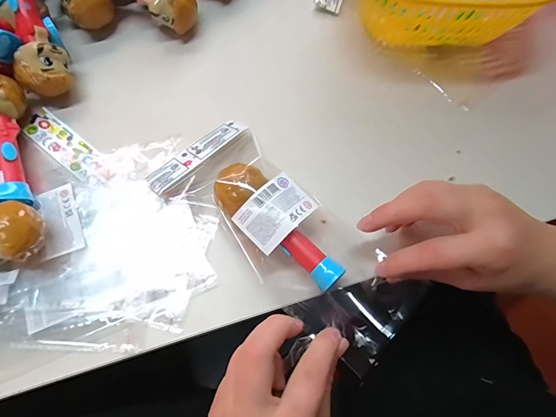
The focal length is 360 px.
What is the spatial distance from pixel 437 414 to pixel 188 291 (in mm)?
304

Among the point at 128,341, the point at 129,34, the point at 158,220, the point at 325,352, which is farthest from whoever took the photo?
the point at 129,34

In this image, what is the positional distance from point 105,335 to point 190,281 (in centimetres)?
7.0

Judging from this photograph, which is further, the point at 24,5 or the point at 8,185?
the point at 24,5

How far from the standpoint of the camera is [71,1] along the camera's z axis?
0.334 meters

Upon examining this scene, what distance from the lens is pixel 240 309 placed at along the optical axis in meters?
0.281

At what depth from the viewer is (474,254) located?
0.758 ft

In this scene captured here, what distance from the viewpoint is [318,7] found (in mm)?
389

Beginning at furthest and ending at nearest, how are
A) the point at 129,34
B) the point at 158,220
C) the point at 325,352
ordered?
the point at 129,34, the point at 158,220, the point at 325,352

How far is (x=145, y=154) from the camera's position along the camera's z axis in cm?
31.9

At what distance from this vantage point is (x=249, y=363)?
0.207 metres

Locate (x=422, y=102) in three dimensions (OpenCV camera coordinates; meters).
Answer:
(0.149, -0.109, 0.370)

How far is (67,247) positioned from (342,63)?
31.7 centimetres

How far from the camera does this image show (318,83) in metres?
0.390

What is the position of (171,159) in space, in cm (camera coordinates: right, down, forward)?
(-9.3, -4.2, 31.3)

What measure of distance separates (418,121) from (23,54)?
14.72 inches

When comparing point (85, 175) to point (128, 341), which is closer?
point (128, 341)

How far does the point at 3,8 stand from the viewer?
1.063ft

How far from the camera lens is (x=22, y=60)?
1.002 ft

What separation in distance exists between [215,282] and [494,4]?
0.318 meters

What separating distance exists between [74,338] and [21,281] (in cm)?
6.3

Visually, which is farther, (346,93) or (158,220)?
(346,93)

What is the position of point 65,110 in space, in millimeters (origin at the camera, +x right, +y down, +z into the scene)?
(-199, -91, 336)
